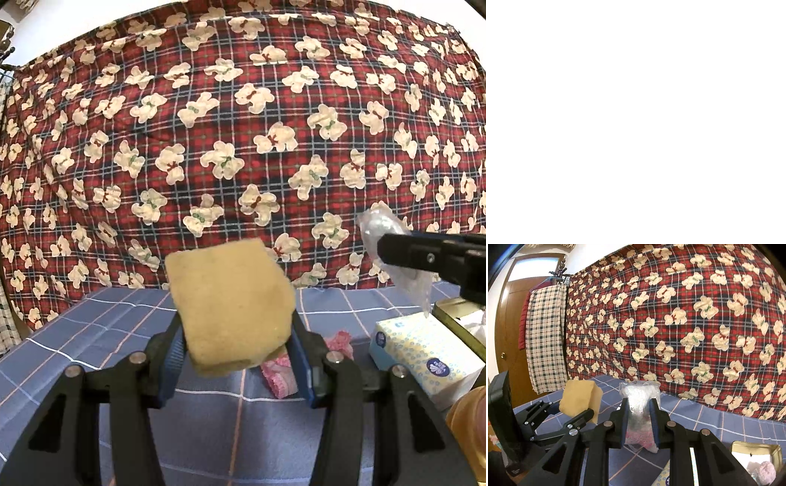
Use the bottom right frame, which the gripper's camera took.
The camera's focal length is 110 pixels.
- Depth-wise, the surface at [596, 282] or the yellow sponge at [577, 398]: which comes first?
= yellow sponge at [577, 398]
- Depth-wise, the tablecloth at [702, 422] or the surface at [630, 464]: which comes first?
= surface at [630, 464]
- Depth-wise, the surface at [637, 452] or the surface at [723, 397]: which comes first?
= surface at [637, 452]
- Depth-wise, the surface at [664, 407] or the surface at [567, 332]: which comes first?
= surface at [664, 407]
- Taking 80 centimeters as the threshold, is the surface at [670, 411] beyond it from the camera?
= no
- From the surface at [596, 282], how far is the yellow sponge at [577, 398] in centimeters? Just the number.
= 68.5
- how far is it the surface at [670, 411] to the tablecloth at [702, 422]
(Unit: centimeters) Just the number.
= 11.1
